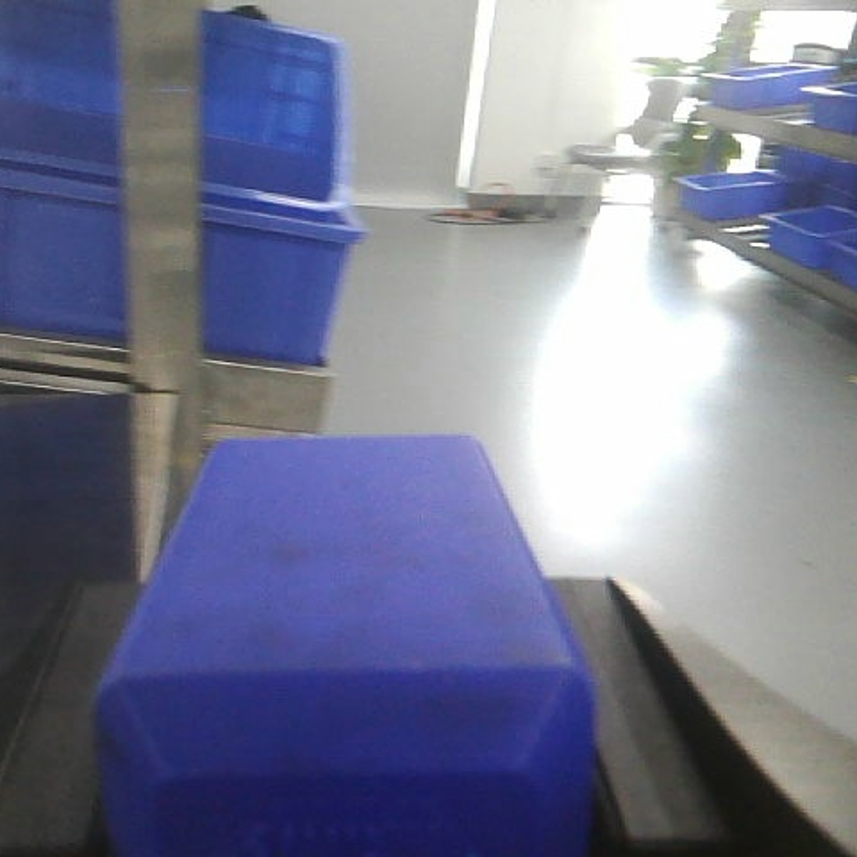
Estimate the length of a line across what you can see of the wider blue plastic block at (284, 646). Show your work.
True size ≈ 4.0 cm
Edges: (116, 646), (575, 646)
Size in the image = 575 − 116 = 459 px
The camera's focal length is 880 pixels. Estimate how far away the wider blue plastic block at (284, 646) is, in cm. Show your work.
Depth = focal length × true size ÷ size in the image = 880 × 4.0 ÷ 459 = 7.7 cm
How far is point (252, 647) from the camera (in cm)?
7.8
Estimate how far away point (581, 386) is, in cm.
271.9
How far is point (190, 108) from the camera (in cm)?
70.6
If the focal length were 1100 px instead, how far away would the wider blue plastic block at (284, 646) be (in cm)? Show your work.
Depth = focal length × true size ÷ size in the image = 1100 × 4.0 ÷ 459 = 9.6 cm
